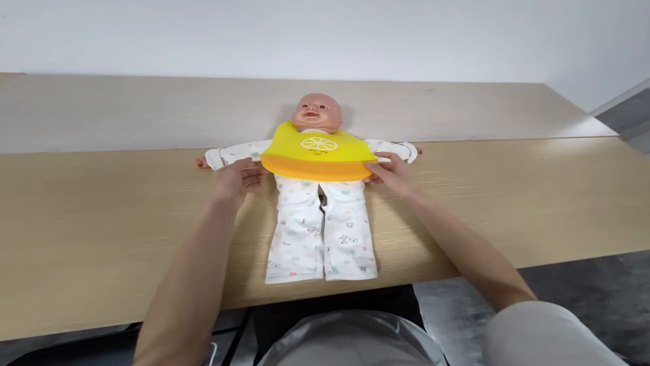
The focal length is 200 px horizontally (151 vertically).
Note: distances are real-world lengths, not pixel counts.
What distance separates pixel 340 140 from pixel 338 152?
0.185ft

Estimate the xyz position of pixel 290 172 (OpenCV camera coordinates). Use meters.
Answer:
(-0.058, -0.025, 0.358)

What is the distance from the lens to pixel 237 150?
455mm

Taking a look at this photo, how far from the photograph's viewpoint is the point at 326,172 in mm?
364

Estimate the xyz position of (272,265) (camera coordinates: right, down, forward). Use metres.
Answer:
(-0.083, 0.174, 0.346)

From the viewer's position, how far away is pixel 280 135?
0.455m

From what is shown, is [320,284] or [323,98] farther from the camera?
[323,98]

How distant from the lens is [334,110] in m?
0.446

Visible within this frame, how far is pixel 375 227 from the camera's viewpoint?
1.271ft

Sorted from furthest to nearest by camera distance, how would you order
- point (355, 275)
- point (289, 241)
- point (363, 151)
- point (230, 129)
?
point (230, 129) → point (363, 151) → point (289, 241) → point (355, 275)

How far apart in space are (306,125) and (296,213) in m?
0.240

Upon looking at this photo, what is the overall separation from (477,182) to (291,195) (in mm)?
410

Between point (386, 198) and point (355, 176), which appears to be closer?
point (355, 176)

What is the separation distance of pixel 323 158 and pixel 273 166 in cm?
9.0

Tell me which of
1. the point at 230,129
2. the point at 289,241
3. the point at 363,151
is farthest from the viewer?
the point at 230,129

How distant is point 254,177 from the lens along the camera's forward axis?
0.412m

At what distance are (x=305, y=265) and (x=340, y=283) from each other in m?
0.069

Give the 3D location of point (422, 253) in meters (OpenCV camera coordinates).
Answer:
(0.182, 0.171, 0.363)

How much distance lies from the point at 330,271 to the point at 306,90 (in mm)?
670

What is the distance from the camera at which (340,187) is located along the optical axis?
355 millimetres

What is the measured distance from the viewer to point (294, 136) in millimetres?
443

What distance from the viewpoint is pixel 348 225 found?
335mm

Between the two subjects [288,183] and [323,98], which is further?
[323,98]
